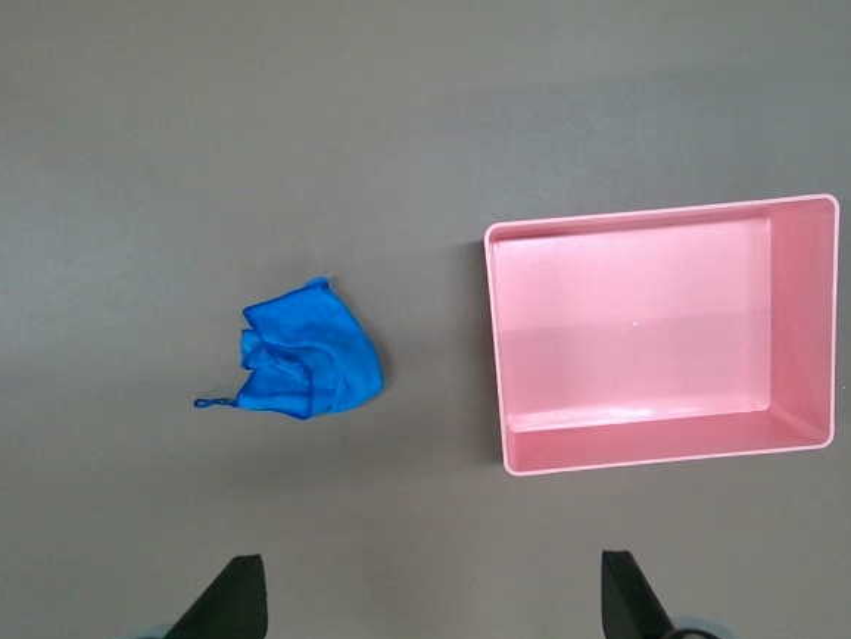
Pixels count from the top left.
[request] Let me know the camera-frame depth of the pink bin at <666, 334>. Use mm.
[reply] 627 mm.
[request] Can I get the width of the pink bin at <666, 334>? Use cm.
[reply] 33 cm.
